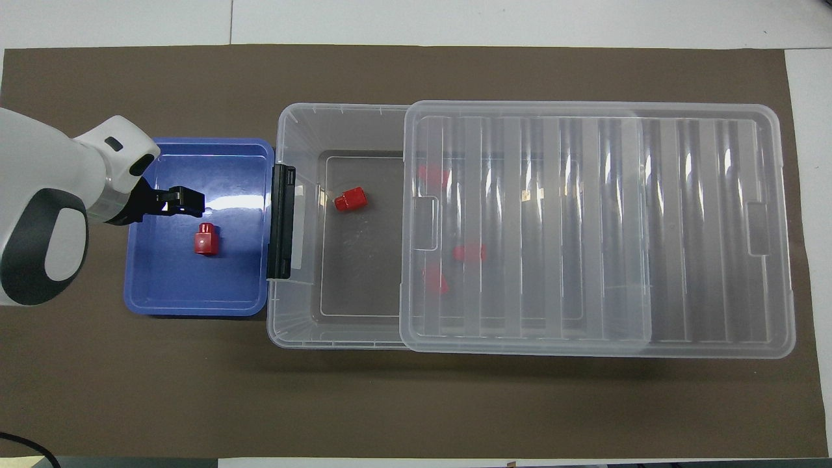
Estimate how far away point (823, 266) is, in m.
0.85
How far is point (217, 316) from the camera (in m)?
0.83
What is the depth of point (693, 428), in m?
0.82
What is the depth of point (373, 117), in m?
0.88
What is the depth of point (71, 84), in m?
0.90
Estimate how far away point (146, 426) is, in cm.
81.1
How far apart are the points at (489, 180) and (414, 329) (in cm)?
31.7
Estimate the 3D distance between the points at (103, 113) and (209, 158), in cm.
23.9
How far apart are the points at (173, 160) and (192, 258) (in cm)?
20.1
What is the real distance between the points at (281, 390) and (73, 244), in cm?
48.8
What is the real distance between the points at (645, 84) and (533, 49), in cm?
23.4
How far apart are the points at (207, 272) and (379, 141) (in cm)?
41.3
